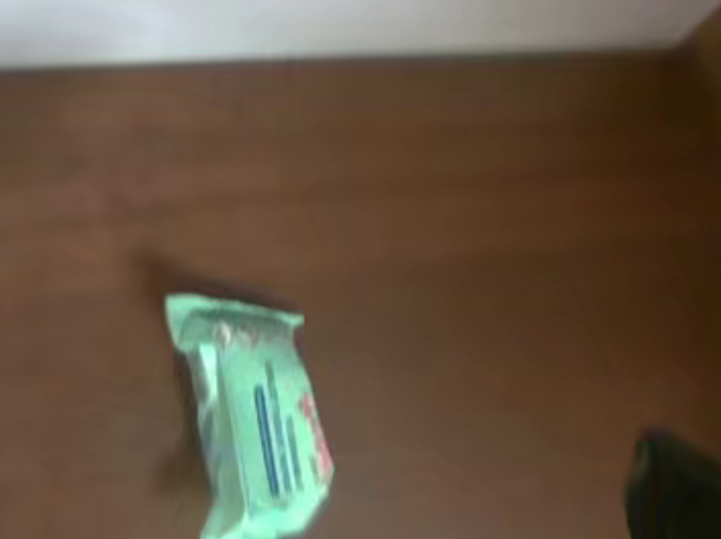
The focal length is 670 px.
The gripper should point straight at the mint-green plastic packet at 270,468. How far must it move in each in-plane direction, in mm?
Answer: 14 millimetres to the left and 163 millimetres down
Advance the TCP 200 millimetres along its approach direction: would it remain short of the mint-green plastic packet at 270,468?
Answer: No
